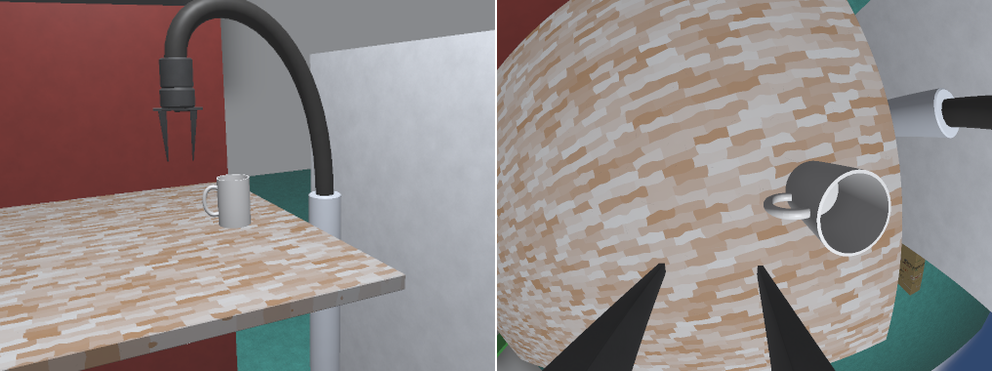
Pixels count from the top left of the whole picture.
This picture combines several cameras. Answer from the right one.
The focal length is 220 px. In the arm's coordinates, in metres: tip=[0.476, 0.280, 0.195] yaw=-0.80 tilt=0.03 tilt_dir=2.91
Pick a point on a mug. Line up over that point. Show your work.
Mug: at (843, 209)
Going straight down, the gripper lands at: (723, 202)
Gap right in the picture ≈ 0.150 m
Gap up in the picture ≈ 0.004 m
Picture right, in the arm's axes = (cos(yaw), sin(yaw)) = (cos(-0.80), sin(-0.80)) = (0.697, -0.717)
Picture up, in the arm's axes = (-sin(yaw), cos(yaw)) = (0.717, 0.697)
Move = gap right × picture right + gap up × picture up = 0.150 × (0.697, -0.717) + 0.004 × (0.717, 0.697) = (0.107, -0.105) m
Goal = tip + move = (0.476, 0.280) + (0.107, -0.105) = (0.583, 0.175) m
Distance to move = √(0.107² + (-0.105)²) = 0.150 m
Already lined up (within 0.02 m)? 0.150 ≥ 0.02, so no
